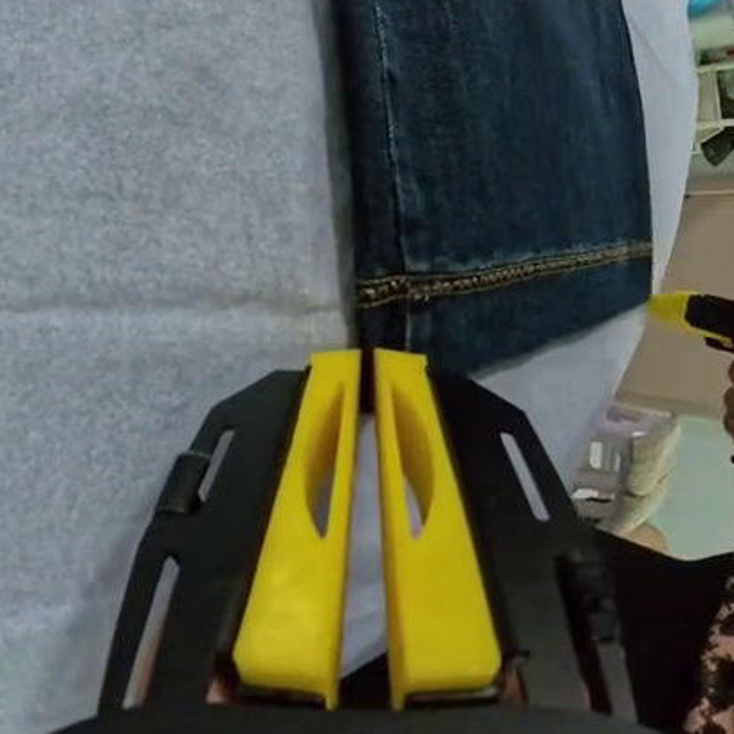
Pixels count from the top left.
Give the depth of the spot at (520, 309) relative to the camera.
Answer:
28.9 cm
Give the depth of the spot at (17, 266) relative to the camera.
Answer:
13.0 cm
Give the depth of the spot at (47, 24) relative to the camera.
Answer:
12.2 cm
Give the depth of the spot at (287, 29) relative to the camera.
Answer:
18.0 cm
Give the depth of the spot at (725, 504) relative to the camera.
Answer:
230.7 cm
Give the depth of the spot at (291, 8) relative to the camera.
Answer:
17.9 cm
